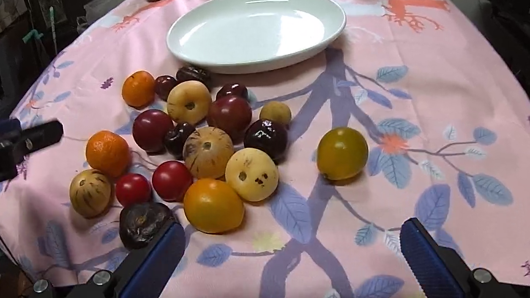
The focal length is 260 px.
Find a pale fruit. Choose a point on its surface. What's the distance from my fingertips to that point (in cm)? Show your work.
Where the fingertips would meet: pixel (295, 219), depth ≈ 12.9 cm
Pale fruit: pixel (250, 173), depth ≈ 17.7 cm
Forward = object depth - fingertip depth = 17.7 - 12.9 = 4.8 cm
Right of the fingertips ≈ -3.0 cm
Down from the fingertips ≈ -1.8 cm
Straight-line distance = √(forward² + right² + down²) = √(4.8² + (-3.0)² + (-1.8)²) = 5.9 cm
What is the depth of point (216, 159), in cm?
19.2
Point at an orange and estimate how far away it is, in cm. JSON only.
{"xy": [213, 206], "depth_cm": 16.2}
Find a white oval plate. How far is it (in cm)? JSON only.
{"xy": [258, 30], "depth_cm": 36.0}
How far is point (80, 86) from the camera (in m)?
0.321
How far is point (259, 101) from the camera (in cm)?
27.0
